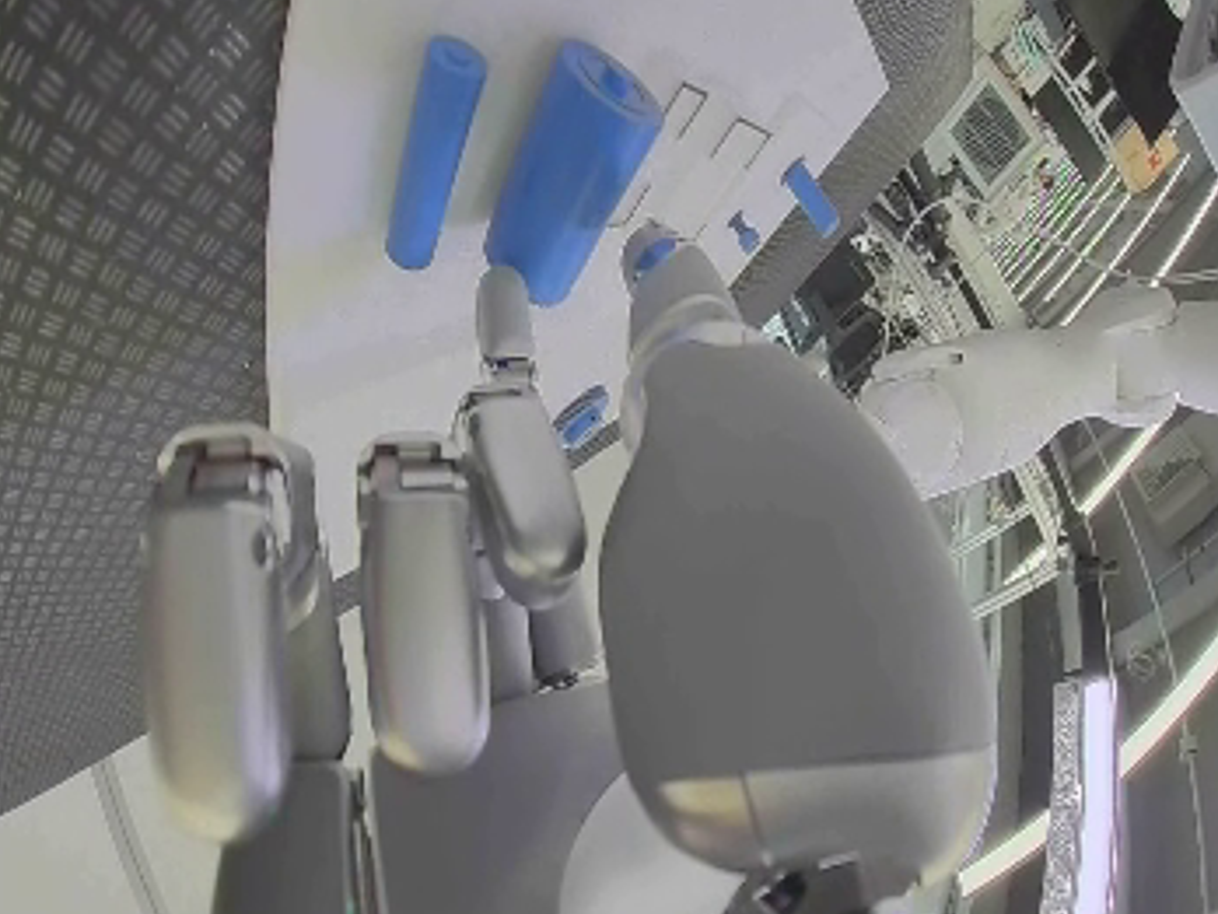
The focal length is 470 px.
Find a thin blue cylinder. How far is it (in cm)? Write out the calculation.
Location: (432, 148)
Edges: (409, 269), (460, 40)
Span in the image = √((460 - 409)² + (269 - 40)²) = 235 px
Actual span ≈ 4.9 cm
Distance from the camera = focal length · actual span / span in the image = 470 · 4.9 / 235 = 9.8 cm
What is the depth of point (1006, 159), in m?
1.70
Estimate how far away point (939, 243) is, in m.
0.65
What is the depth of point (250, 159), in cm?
8.3
